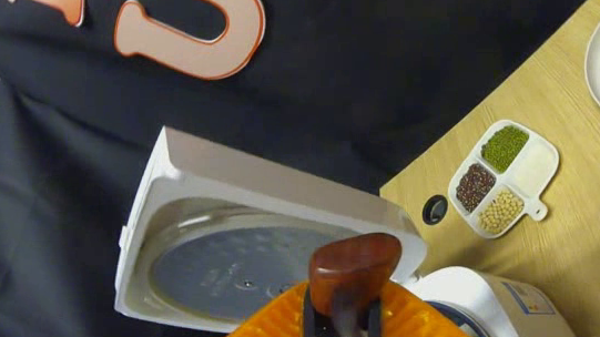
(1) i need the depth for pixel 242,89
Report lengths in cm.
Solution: It's roughly 67.4 cm from the lens.
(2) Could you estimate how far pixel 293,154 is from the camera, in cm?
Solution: That's 83.5 cm.
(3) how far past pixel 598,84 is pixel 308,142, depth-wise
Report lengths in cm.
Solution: Roughly 49.2 cm farther from the camera.
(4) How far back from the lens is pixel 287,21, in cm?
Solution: Approximately 52.3 cm.
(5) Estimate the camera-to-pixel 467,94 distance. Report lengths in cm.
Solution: Approximately 58.2 cm.
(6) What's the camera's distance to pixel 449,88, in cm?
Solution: Looks like 57.8 cm.
